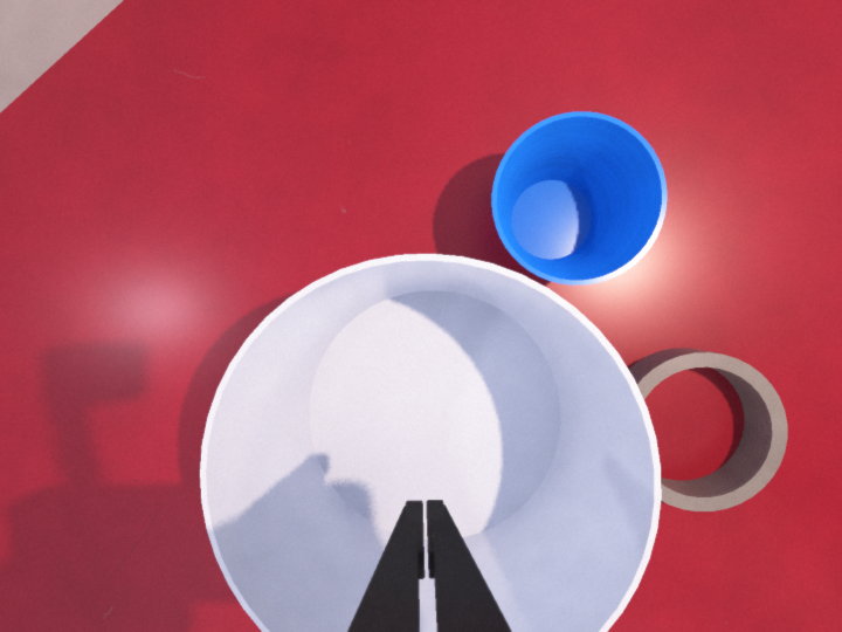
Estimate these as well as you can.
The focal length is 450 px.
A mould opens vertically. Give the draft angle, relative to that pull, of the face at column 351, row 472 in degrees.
90
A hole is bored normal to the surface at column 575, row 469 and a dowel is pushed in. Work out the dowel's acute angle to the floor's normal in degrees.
81
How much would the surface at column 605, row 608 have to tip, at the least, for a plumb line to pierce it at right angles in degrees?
89
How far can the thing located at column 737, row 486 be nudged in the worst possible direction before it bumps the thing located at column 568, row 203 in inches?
2.7
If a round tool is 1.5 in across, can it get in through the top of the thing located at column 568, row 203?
yes
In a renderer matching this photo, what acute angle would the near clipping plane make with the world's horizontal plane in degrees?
4
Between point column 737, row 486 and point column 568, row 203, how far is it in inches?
7.6
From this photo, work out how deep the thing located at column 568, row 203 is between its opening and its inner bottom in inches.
2.3
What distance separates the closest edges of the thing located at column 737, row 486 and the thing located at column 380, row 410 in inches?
0.9
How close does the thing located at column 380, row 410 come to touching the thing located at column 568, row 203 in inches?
0.4
